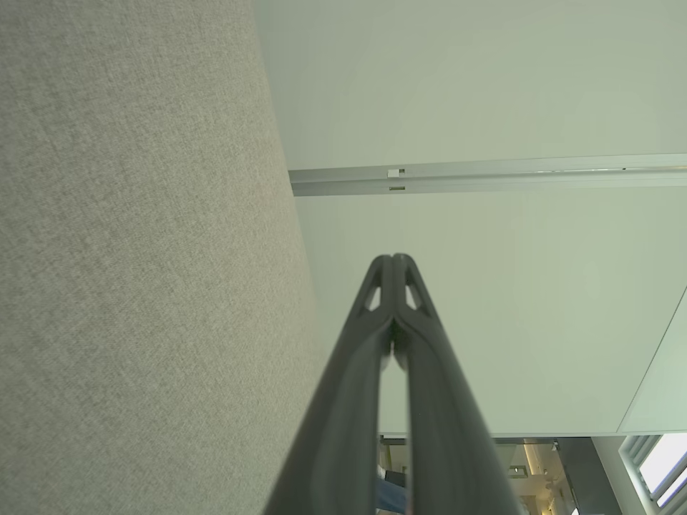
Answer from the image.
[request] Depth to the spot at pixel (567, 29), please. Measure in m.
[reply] 0.499 m
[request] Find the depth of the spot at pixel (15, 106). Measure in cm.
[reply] 13.6 cm
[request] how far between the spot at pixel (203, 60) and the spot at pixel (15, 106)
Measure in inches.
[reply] 5.7 in
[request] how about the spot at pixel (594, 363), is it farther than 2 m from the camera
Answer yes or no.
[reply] No
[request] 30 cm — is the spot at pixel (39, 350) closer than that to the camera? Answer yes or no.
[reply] Yes
